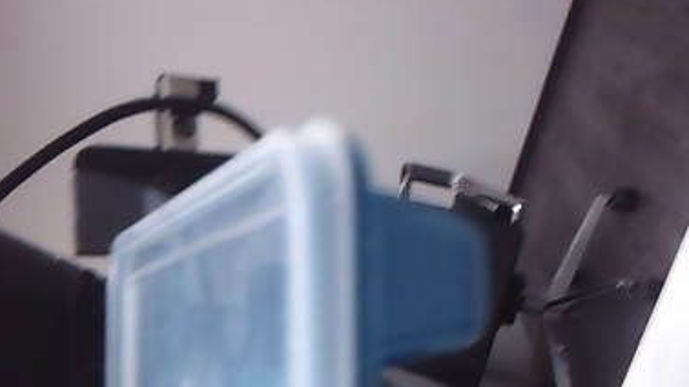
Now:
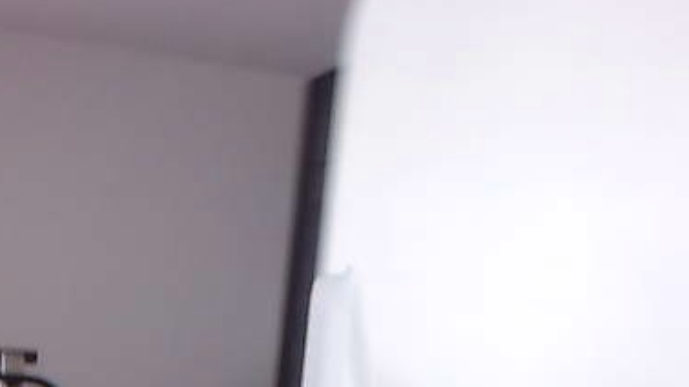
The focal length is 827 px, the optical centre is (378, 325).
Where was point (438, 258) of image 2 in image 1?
out of view
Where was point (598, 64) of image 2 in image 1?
out of view
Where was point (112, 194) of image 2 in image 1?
out of view
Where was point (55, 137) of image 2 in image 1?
out of view
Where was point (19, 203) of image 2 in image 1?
out of view
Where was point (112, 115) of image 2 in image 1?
out of view
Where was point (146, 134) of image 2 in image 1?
out of view
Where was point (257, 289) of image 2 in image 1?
[522, 60]
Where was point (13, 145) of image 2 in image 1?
out of view
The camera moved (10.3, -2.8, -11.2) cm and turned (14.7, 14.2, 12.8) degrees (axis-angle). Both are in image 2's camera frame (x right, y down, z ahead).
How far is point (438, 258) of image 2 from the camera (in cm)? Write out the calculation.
Same point in image 1: out of view, so can't triangulate
Estimated depth ≈ 39.3 cm
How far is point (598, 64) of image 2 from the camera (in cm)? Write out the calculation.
Same point in image 1: out of view, so can't triangulate
Estimated depth ≈ 27.4 cm
